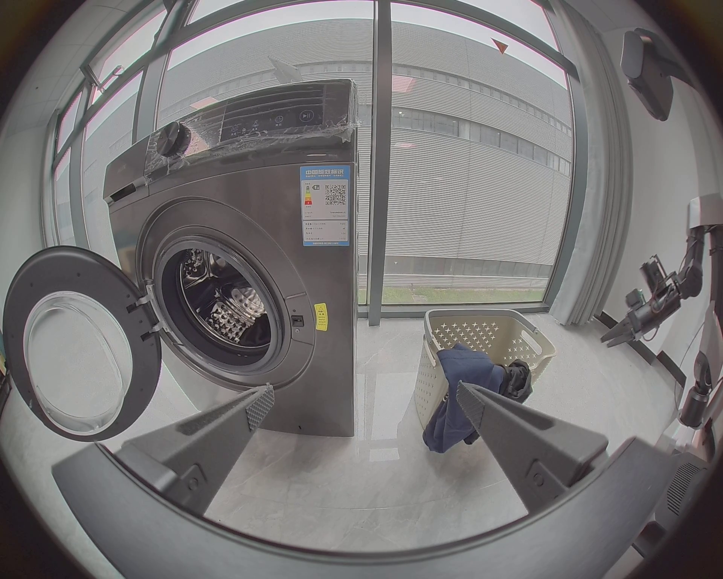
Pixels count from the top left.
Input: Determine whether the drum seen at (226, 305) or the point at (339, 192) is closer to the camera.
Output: the point at (339, 192)
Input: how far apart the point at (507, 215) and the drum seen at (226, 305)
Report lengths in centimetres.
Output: 153.6 centimeters
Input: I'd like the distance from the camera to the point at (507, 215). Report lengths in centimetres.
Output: 99.5 centimeters
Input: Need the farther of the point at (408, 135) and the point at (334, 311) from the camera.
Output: the point at (408, 135)
